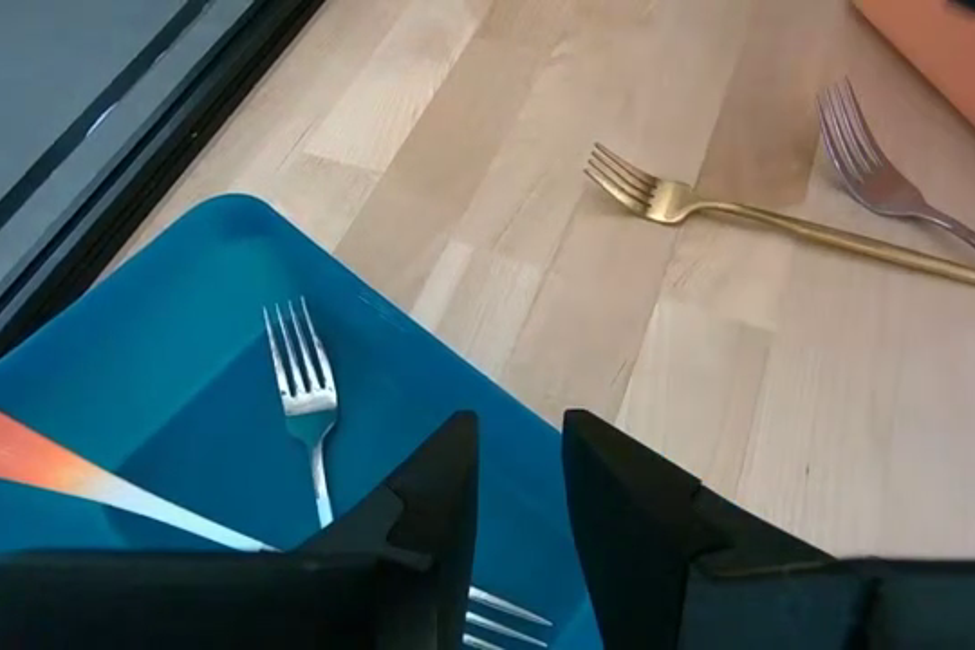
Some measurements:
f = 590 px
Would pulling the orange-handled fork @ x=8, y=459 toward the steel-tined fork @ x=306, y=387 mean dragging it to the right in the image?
yes
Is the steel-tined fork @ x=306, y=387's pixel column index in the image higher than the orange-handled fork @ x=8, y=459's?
yes
